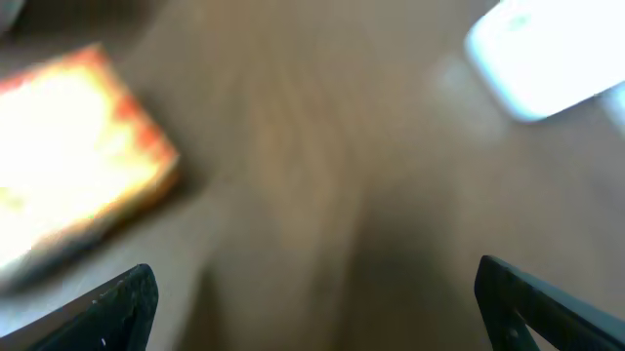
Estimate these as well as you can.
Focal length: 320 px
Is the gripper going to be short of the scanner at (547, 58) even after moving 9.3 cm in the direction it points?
yes

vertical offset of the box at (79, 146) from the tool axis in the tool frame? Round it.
up: 0.04 m

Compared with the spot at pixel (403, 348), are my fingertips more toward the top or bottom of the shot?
top

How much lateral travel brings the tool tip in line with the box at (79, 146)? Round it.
left: 0.07 m

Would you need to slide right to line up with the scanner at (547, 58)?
yes

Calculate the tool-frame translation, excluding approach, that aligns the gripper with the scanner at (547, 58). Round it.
right: 0.16 m, up: 0.05 m

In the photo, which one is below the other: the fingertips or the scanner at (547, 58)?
the fingertips

